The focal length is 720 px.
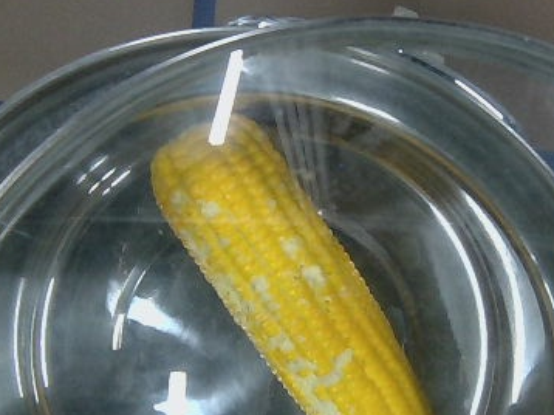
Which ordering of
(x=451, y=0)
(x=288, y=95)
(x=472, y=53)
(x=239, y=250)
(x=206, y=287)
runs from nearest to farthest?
(x=472, y=53) < (x=288, y=95) < (x=239, y=250) < (x=206, y=287) < (x=451, y=0)

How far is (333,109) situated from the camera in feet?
0.698

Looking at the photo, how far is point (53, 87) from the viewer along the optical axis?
21.2 centimetres

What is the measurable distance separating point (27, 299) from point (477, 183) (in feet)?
0.500

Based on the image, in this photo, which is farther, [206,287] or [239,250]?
[206,287]

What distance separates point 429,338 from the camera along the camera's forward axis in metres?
0.276

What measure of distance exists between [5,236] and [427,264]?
14.2 centimetres

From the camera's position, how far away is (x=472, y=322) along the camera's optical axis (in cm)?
26.4

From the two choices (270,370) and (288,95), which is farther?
(270,370)

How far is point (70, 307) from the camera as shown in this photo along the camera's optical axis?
0.259 meters

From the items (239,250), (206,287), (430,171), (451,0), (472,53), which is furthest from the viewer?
(451,0)

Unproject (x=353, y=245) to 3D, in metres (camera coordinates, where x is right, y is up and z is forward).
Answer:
(0.029, -0.014, 0.270)

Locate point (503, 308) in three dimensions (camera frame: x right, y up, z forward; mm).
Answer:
(82, -36, 253)

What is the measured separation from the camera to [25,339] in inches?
9.79

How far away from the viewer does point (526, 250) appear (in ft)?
0.764

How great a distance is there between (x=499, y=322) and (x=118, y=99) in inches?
6.06

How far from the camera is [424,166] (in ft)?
0.744

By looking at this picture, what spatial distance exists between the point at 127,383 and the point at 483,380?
13.4 cm

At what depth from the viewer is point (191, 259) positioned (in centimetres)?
26.6

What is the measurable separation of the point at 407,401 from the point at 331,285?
0.052 meters

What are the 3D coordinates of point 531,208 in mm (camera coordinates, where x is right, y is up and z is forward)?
(78, 0, 217)

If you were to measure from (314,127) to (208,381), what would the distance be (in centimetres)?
11.4

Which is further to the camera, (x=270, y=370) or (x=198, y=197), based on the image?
(x=270, y=370)
